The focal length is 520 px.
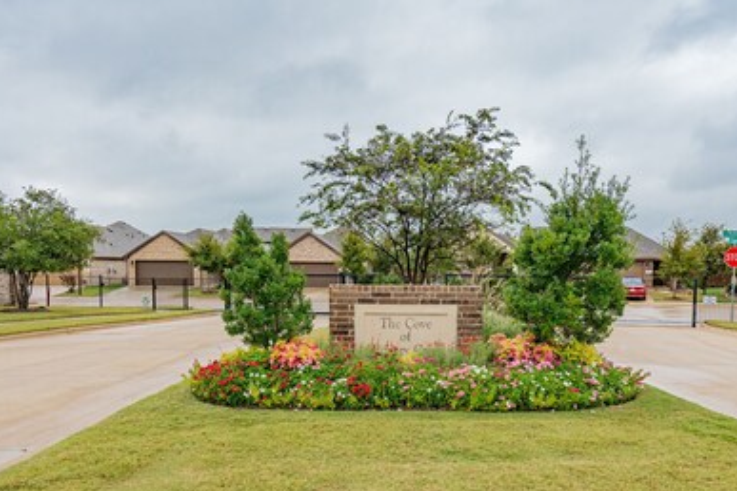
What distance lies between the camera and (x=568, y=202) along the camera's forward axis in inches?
315

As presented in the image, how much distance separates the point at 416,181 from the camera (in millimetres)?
13544

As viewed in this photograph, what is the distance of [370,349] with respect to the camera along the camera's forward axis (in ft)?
26.3

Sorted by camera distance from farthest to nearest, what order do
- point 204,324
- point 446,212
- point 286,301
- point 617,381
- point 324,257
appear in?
point 324,257
point 204,324
point 446,212
point 286,301
point 617,381

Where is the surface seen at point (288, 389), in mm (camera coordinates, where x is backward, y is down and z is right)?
(-6431, 1793, -964)

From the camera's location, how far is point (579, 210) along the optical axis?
25.9 ft

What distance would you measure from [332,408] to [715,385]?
5.84 m

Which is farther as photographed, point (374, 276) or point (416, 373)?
point (374, 276)

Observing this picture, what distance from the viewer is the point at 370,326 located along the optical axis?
8.28 meters

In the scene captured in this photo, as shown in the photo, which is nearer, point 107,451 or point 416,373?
point 107,451

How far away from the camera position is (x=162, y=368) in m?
9.65

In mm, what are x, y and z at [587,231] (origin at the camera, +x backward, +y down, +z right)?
(-7379, -190, 3180)

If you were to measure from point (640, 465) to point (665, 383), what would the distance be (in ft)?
14.7

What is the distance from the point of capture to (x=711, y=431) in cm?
480

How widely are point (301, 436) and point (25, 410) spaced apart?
3809 mm

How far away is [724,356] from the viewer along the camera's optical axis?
1029 cm

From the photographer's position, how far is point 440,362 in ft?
24.2

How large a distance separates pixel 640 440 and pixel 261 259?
5520 millimetres

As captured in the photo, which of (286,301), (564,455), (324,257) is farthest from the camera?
(324,257)

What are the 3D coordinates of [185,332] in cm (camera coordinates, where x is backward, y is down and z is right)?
(-1634, 271, -548)

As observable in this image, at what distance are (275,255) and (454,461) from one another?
15.6 feet

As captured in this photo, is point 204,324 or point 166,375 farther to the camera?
point 204,324

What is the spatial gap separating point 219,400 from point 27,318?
1778 centimetres
